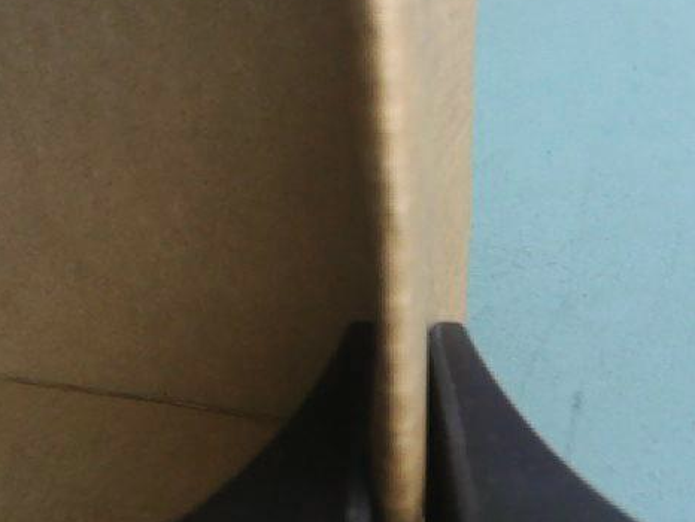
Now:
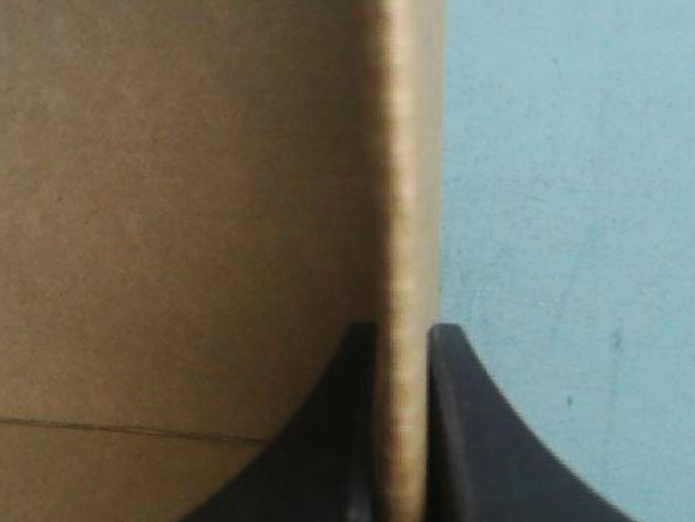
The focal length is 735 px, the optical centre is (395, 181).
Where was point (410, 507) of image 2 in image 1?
moved
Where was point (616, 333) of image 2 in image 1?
[577, 395]
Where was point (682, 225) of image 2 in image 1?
[644, 308]
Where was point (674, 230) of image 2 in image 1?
[637, 311]
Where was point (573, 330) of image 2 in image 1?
[539, 386]
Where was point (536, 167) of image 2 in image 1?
[522, 240]
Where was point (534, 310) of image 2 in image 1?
[507, 364]
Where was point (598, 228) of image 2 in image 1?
[571, 300]
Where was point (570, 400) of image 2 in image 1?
hidden
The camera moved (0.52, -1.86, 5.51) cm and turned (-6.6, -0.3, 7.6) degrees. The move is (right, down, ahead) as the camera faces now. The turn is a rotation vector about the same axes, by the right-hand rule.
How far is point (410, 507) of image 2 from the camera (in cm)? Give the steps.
Match in image 1: it moved, so can't triangulate
Depth ≈ 9.2 cm
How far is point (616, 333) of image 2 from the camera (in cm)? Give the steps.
Match in image 1: (577, 395)
Lens distortion: small
Without the rotation = (577, 395) rotated by (6.6, 0.3, -7.6) degrees = (597, 281)
Parallax in y = 281 - 333 = -52 px
Pixels from centre = 281 - 181 = 100 px
Depth = (focal length · move down - pixels from centre · move ahead) / parallax = (735 · (-1.86) - 100 · 5.51) / (-52) = (-1367.1 - 551) / (-52) = -1918.1 / (-52) = 36.9 cm
